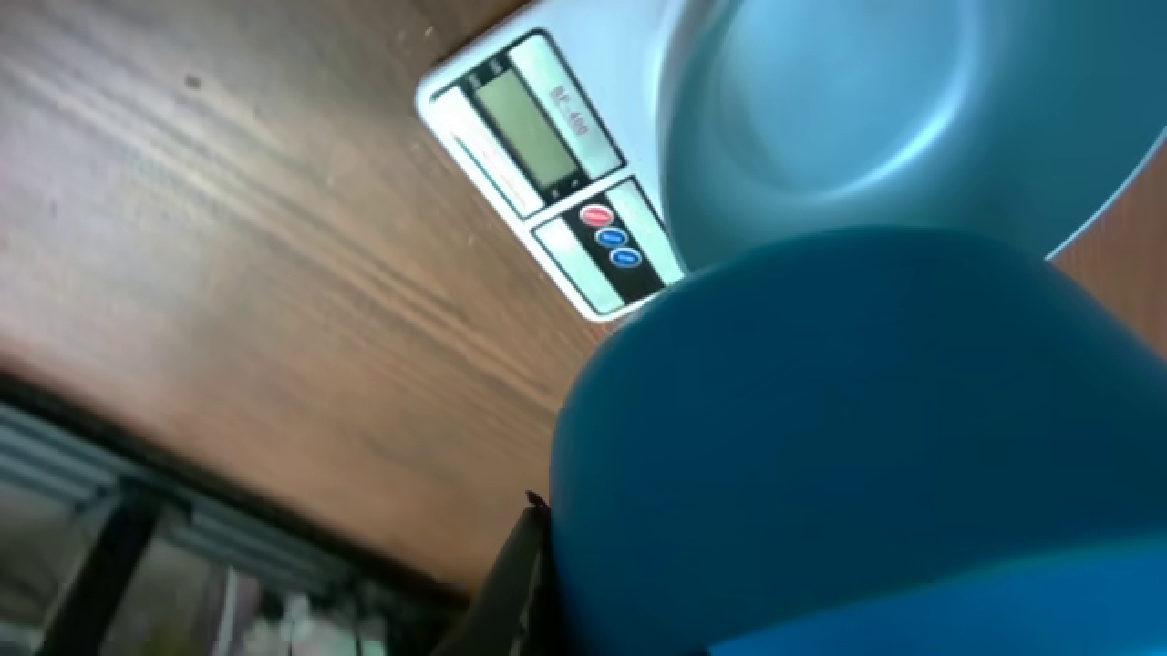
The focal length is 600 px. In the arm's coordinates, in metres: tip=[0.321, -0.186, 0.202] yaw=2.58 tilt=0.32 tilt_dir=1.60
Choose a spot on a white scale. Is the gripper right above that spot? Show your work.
White scale: at (540, 102)
Spot straight below the gripper: (499, 102)
Gap right in the picture ≈ 0.017 m
Gap up in the picture ≈ 0.000 m
Picture right, in the arm's axes = (cos(yaw), sin(yaw)) = (cos(2.58), sin(2.58)) = (-0.846, 0.533)
Picture up, in the arm's axes = (-sin(yaw), cos(yaw)) = (-0.533, -0.846)
Move = gap right × picture right + gap up × picture up = 0.017 × (-0.846, 0.533) + 0.000 × (-0.533, -0.846) = (-0.014, 0.009) m
Goal = tip + move = (0.321, -0.186) + (-0.014, 0.009) = (0.307, -0.177) m
Distance to move = √((-0.014)² + 0.009²) = 0.017 m
Lined up (within 0.02 m)? 0.017 < 0.02, so yes
